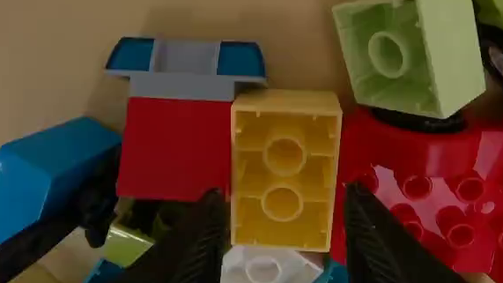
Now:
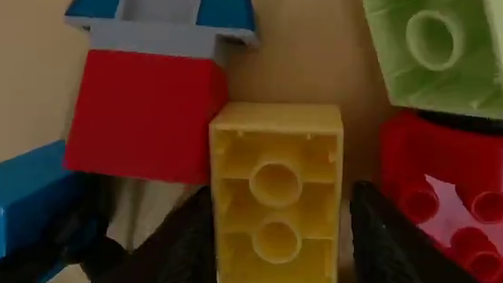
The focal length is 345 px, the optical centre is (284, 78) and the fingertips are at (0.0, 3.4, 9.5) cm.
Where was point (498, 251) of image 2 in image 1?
[420, 221]
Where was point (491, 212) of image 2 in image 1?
[416, 191]
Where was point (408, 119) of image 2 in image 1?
[364, 116]
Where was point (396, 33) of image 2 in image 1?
[361, 45]
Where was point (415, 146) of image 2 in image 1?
[370, 137]
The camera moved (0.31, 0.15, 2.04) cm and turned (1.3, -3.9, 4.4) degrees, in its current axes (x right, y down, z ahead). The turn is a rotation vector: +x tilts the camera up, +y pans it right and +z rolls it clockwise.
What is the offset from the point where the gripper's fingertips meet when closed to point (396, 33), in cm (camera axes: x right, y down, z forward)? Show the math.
Same point in image 1: (361, 45)
Lens distortion: small, but the parallax is too slight for a reliable depth
Depth by eye ~ 8.3 cm
Right of the camera = (x - centre x) * depth / focal length = (396 - 284) * 8.3 / 345 = 2.7 cm
Down from the camera = (y - centre y) * depth / focal length = (33 - 78) * 8.3 / 345 = -1.1 cm
Offset = (right, down, depth) - fingertips = (2.7, -1.1, 8.3) - (0.0, 3.4, 9.5) = (2.7, -4.5, -1.2) cm
Would the fingertips close on that exact spot? no
